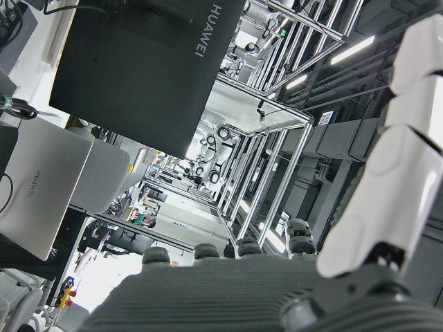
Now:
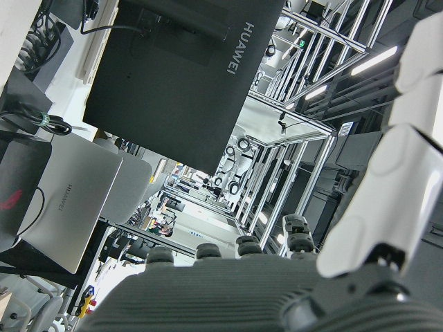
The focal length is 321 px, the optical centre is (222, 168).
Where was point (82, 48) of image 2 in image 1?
[47, 31]
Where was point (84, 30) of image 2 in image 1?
[48, 10]
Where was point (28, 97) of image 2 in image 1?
out of view
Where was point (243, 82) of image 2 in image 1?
[212, 64]
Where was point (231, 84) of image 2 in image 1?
[199, 66]
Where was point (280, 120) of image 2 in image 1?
[259, 108]
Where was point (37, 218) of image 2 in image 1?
[6, 206]
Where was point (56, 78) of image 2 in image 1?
[20, 61]
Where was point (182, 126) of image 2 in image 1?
[151, 110]
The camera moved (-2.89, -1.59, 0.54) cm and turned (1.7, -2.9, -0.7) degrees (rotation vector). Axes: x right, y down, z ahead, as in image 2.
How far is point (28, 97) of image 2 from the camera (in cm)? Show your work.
In image 1: out of view, so can't triangulate
Depth by eye ~ 61.9 cm
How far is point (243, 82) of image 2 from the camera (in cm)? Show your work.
In image 1: (212, 64)
Lens distortion: small
With the camera's turn undone = (212, 64) rotated by (-1.7, 2.9, 0.7) degrees = (229, 74)
Shift in x = 229 - 243 = -14 px
Pixels from centre = 229 - 222 = 7 px
Depth = (focal length * move right - pixels from centre * move ahead) / shift = (321 * (-2.89) - 7 * 0.54) / (-14) = (-927.69 - 3.78) / (-14) = -931.47 / (-14) = 66.5 cm
